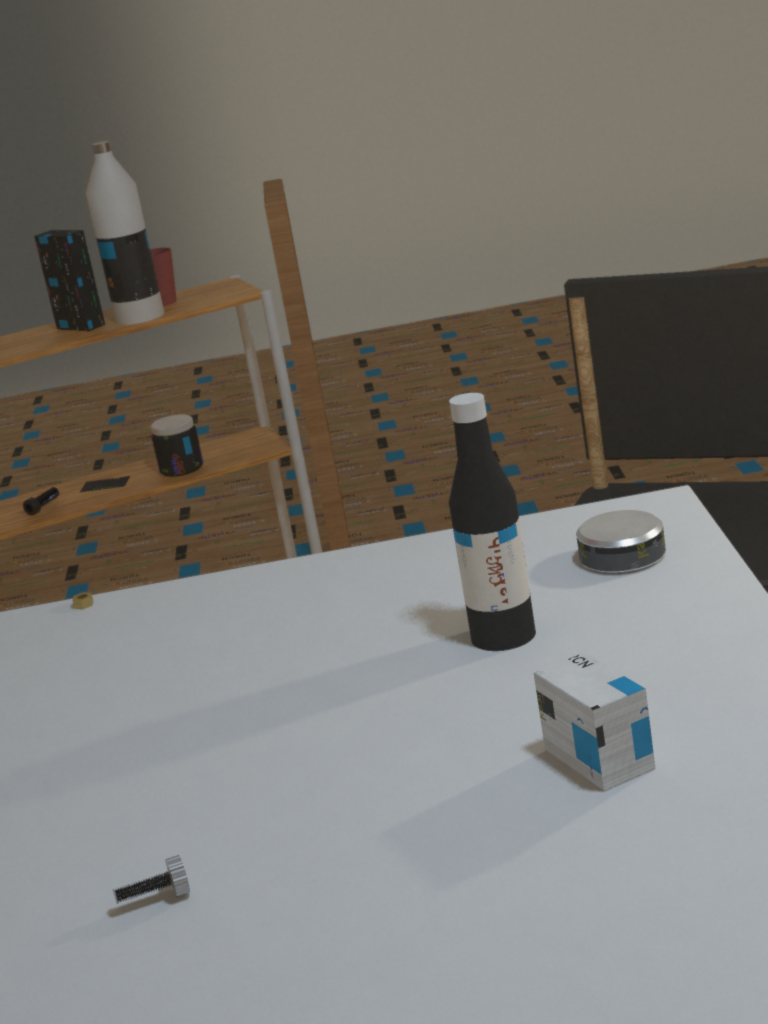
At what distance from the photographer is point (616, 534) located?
163.5 cm

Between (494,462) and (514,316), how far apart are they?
4603 millimetres

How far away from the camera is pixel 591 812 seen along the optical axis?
125.1 cm

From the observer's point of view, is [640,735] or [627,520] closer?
[640,735]

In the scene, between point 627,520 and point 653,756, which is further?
point 627,520

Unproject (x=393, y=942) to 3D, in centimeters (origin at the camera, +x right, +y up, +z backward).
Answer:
(0.6, -29.1, -114.3)

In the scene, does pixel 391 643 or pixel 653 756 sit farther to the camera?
pixel 391 643

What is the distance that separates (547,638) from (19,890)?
52.1 cm

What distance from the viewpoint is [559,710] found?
4.264ft

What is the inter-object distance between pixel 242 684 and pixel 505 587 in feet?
0.848

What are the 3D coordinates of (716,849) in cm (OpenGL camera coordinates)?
(23.2, -23.6, -118.1)

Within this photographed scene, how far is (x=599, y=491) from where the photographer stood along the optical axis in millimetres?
3086

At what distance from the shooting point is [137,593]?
1.790 m

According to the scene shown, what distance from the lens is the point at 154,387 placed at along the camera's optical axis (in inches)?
233.85

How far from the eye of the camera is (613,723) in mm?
1262

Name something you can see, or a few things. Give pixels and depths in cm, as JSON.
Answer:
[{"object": "can", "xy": [621, 542], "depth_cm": 161.9}, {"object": "nut", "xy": [83, 600], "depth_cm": 177.1}]

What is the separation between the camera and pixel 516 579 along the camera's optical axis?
1.504 metres

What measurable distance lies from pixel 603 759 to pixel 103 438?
4.365 meters
